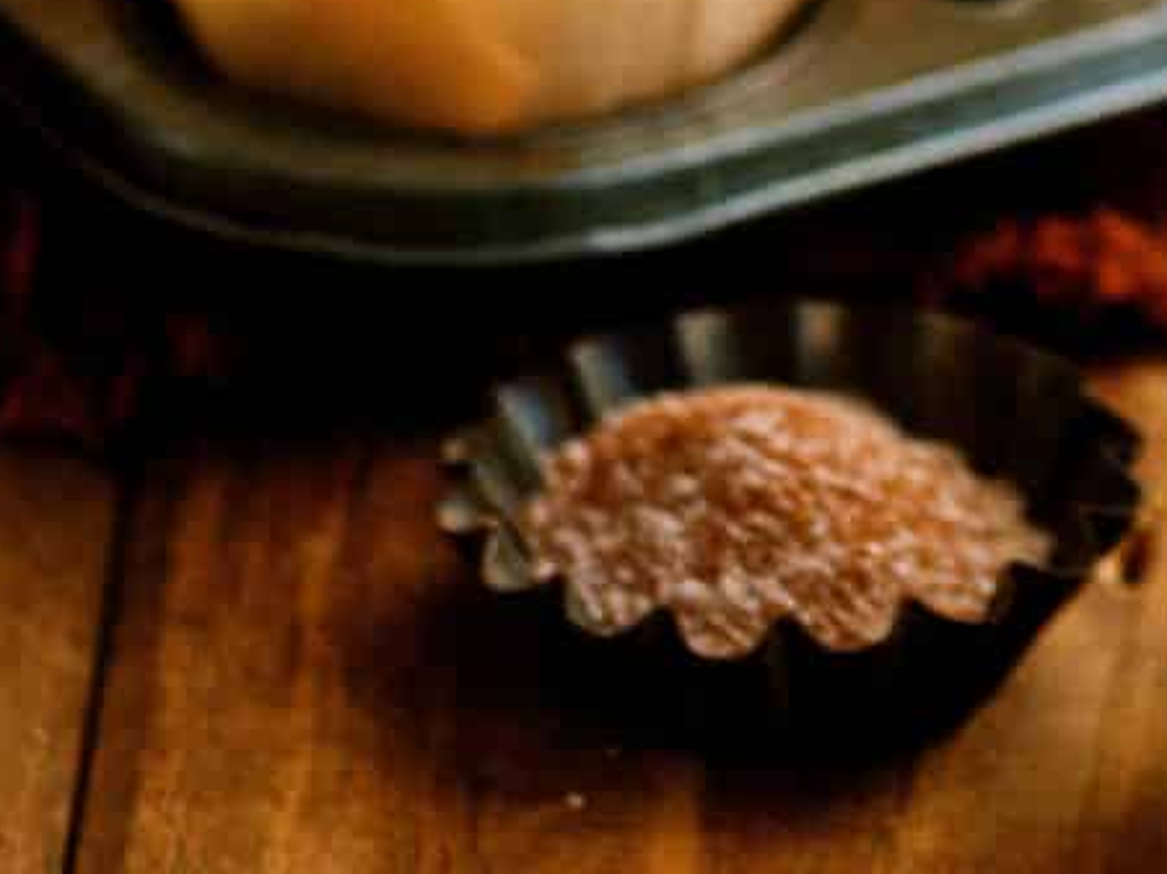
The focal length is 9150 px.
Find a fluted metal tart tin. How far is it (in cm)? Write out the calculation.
Location: (794, 665)
Edge pixels: (439, 517), (1131, 507)
Apparent span = sqrt((1131 - 439)^2 + (517 - 507)^2) = 692 px
True span ≈ 7.1 cm
Depth = focal length * true span / apparent span = 9150 * 7.1 / 692 = 93.9 cm
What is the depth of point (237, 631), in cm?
94.5
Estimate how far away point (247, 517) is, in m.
0.96
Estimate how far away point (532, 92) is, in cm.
96.5
